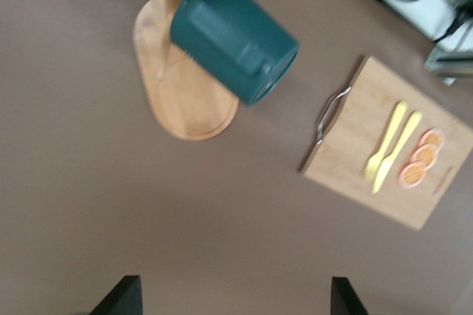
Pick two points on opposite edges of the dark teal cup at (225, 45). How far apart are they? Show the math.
Real size ≈ 7.2 cm
Edges: (205, 69), (258, 7)
Apparent size = √((258 − 205)² + (69 − 7)²) = 82 px
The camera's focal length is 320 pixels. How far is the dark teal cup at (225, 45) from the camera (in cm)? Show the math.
Distance = focal length × real size / apparent size = 320 × 7.2 / 82 = 28.1 cm
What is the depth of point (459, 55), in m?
0.562
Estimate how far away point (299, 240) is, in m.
0.655
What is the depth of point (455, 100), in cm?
65.1
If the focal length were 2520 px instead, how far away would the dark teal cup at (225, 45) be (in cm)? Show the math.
Distance = focal length × real size / apparent size = 2520 × 7.2 / 82 = 221.3 cm
